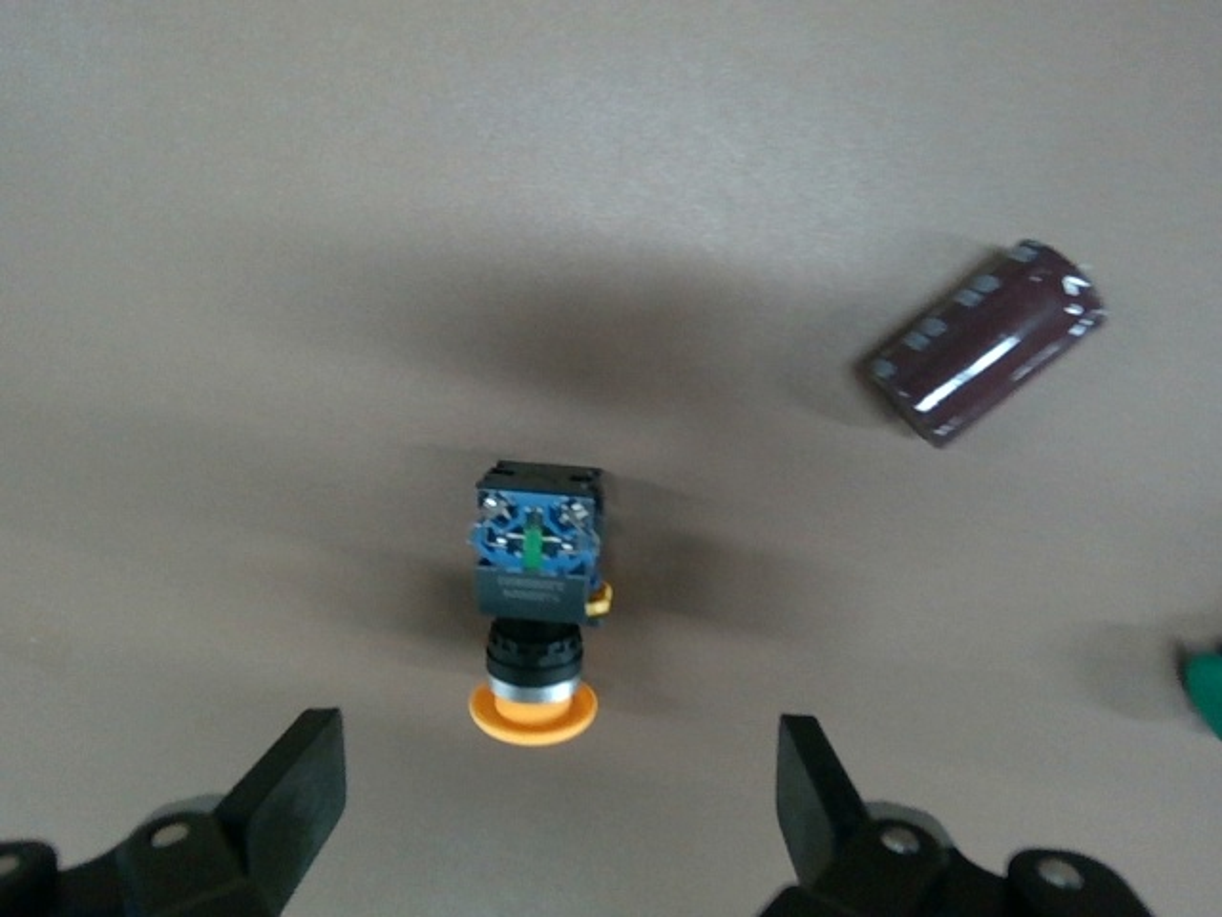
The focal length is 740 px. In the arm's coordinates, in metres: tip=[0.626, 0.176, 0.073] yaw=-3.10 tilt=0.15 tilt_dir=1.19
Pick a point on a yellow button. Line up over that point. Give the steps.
Yellow button: pixel (533, 595)
Spot straight below the gripper: (586, 629)
Offset right in the image: about -0.015 m
Offset up in the image: about 0.011 m
Image right, in the arm's axes = (cos(yaw), sin(yaw)) = (cos(-3.10), sin(-3.10)) = (-0.999, -0.042)
Image up, in the arm's axes = (-sin(yaw), cos(yaw)) = (0.042, -0.999)
Move = offset right * image right + offset up * image up = -0.015 * (-0.999, -0.042) + 0.011 * (0.042, -0.999) = (0.015, -0.010) m
Target = tip + move = (0.626, 0.176) + (0.015, -0.010) = (0.641, 0.166) m
Length of the move = sqrt(0.015^2 + (-0.010)^2) = 0.018 m
Already lined up (within 0.02 m)? 0.018 < 0.02, so yes
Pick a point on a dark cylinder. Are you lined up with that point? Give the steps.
Dark cylinder: pixel (984, 342)
Spot straight below the gripper: (586, 629)
Offset right in the image: about 0.101 m
Offset up in the image: about 0.080 m
Image right, in the arm's axes = (cos(yaw), sin(yaw)) = (cos(-3.10), sin(-3.10)) = (-0.999, -0.042)
Image up, in the arm's axes = (-sin(yaw), cos(yaw)) = (0.042, -0.999)
Move = offset right * image right + offset up * image up = 0.101 * (-0.999, -0.042) + 0.080 * (0.042, -0.999) = (-0.098, -0.084) m
Target = tip + move = (0.626, 0.176) + (-0.098, -0.084) = (0.528, 0.092) m
Length of the move = sqrt((-0.098)^2 + (-0.084)^2) = 0.129 m
Lined up (within 0.02 m)? 0.129 >= 0.02, so no
